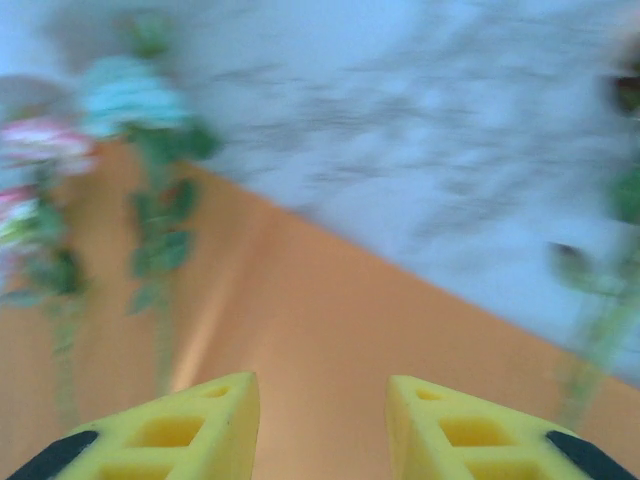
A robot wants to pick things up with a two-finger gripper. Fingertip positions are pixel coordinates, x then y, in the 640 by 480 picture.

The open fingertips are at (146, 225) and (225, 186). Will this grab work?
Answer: No

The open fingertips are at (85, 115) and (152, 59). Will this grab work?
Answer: No

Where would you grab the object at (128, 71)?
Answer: [[121, 156], [167, 77]]

